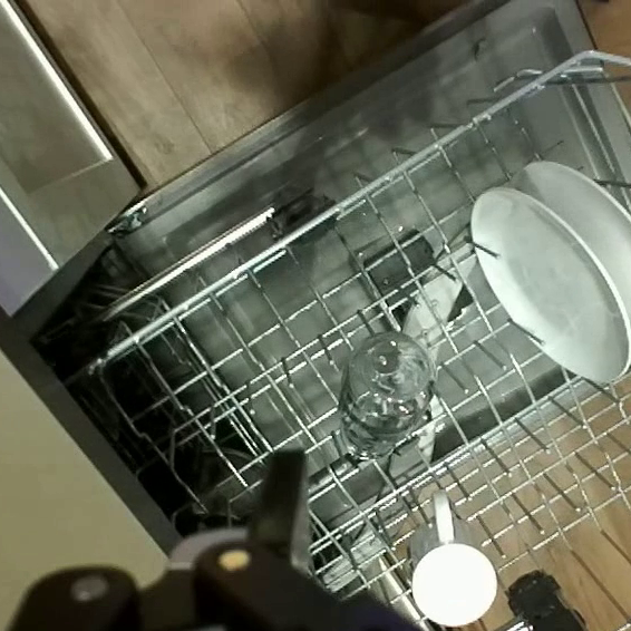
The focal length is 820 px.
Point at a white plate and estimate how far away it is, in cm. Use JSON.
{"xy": [547, 280], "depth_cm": 72.9}
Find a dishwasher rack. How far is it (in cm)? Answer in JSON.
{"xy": [265, 316], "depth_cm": 81.4}
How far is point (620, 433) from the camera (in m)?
0.947
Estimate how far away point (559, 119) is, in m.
0.792
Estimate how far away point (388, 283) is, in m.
0.816
